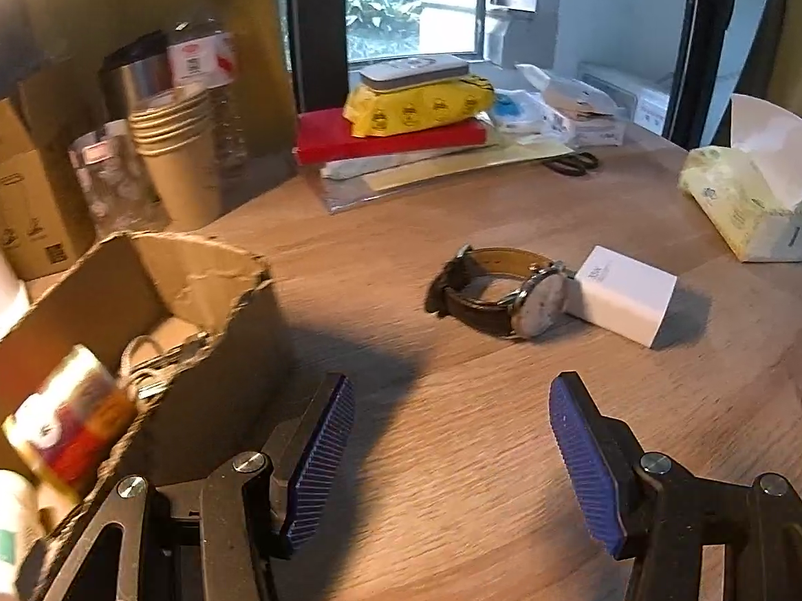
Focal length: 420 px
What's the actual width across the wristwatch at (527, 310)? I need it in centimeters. Around 7 cm.
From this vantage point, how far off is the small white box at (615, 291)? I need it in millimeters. Around 223 mm.
